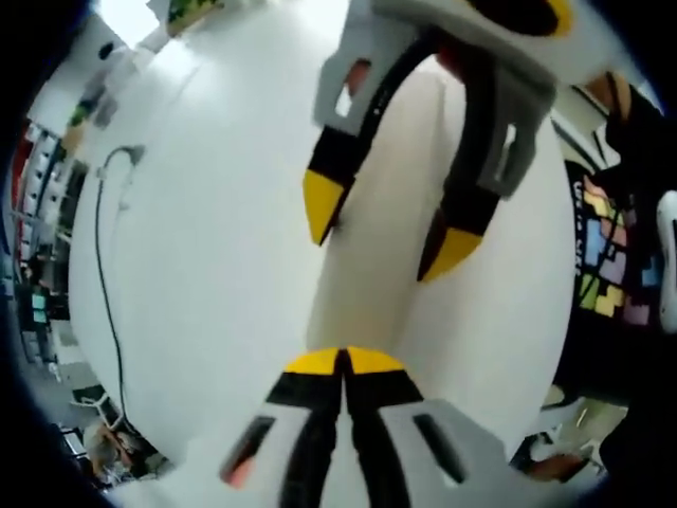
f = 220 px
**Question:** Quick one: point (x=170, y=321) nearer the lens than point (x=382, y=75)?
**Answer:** Nope

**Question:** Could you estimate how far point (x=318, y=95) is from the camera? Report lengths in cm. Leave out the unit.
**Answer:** 7.7

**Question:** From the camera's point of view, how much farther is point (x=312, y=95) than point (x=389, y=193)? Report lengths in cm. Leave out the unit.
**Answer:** 3.7

